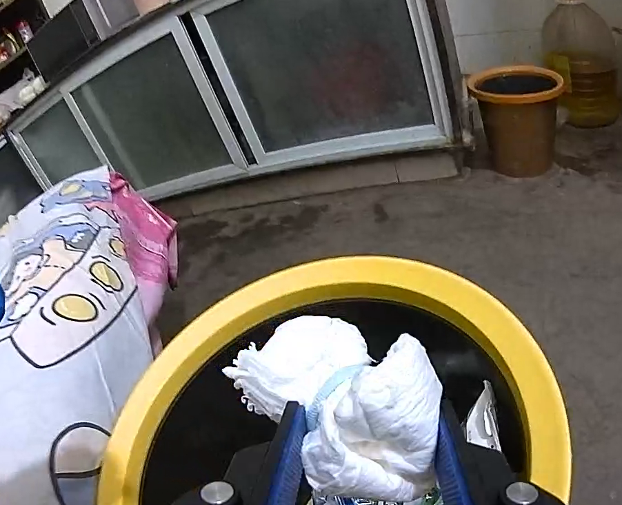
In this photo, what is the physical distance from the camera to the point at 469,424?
0.21m

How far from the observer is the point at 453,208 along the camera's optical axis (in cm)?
108.1

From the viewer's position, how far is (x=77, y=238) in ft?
1.56

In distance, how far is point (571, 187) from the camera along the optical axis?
0.98 metres

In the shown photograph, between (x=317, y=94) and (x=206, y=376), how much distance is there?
102.7 cm

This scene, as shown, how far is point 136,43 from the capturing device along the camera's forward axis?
44.03 inches

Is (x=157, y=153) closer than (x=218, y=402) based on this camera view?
No

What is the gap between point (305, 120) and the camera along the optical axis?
122.8 centimetres

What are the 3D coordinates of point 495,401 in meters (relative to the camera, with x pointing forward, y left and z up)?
(0.202, -0.098, -0.079)

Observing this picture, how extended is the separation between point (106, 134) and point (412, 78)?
3.566 ft

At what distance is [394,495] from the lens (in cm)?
10.1

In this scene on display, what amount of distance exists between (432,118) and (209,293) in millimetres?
789

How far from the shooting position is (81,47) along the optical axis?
1407 mm

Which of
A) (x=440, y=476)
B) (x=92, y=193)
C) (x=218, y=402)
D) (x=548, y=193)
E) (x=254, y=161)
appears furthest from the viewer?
(x=254, y=161)

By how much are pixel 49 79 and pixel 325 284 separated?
1938 millimetres

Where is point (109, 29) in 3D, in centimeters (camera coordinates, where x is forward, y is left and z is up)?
(140.1, 83.3, 91.4)

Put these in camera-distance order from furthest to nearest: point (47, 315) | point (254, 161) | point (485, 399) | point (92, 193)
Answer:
point (254, 161) → point (92, 193) → point (47, 315) → point (485, 399)

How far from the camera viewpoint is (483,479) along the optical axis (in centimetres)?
7.5

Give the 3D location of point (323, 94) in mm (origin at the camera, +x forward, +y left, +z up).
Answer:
(1152, -24, 453)

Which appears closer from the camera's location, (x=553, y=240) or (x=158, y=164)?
(x=553, y=240)

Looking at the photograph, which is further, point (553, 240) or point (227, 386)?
point (553, 240)

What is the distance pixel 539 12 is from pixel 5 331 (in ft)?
5.44

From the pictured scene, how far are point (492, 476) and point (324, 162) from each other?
1.24 m
